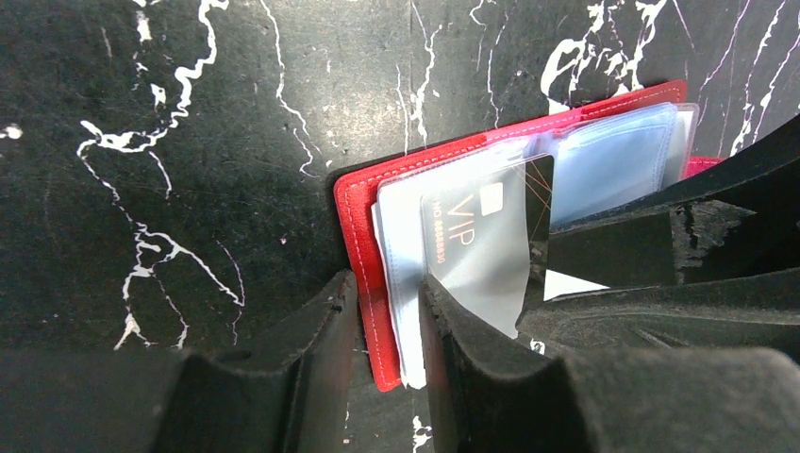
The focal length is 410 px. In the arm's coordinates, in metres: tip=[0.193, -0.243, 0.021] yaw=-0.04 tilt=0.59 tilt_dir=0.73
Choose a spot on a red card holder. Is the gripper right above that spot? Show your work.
Red card holder: at (357, 184)
Where the gripper would land: (385, 277)
Offset right in the picture ≈ -0.008 m
Offset up in the picture ≈ 0.037 m
Picture right, in the arm's axes = (cos(yaw), sin(yaw)) = (cos(-0.04), sin(-0.04)) = (0.999, -0.040)
Picture up, in the arm's axes = (-sin(yaw), cos(yaw)) = (0.040, 0.999)
Move = offset right * picture right + offset up * picture up = -0.008 * (0.999, -0.040) + 0.037 * (0.040, 0.999) = (-0.007, 0.037) m
New position = tip + move = (0.193, -0.243) + (-0.007, 0.037) = (0.186, -0.206) m
Distance to move = sqrt((-0.007)^2 + 0.037^2) = 0.038 m
Lined up (within 0.02 m)? 0.038 >= 0.02, so no
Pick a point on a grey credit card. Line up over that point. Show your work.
Grey credit card: at (484, 216)
Where the gripper would land: (385, 277)
Offset right in the picture ≈ 0.039 m
Offset up in the picture ≈ 0.019 m
Picture right, in the arm's axes = (cos(yaw), sin(yaw)) = (cos(-0.04), sin(-0.04)) = (0.999, -0.040)
Picture up, in the arm's axes = (-sin(yaw), cos(yaw)) = (0.040, 0.999)
Move = offset right * picture right + offset up * picture up = 0.039 * (0.999, -0.040) + 0.019 * (0.040, 0.999) = (0.040, 0.017) m
New position = tip + move = (0.193, -0.243) + (0.040, 0.017) = (0.233, -0.226) m
Distance to move = sqrt(0.040^2 + 0.017^2) = 0.043 m
Already lined up (within 0.02 m)? 0.043 >= 0.02, so no
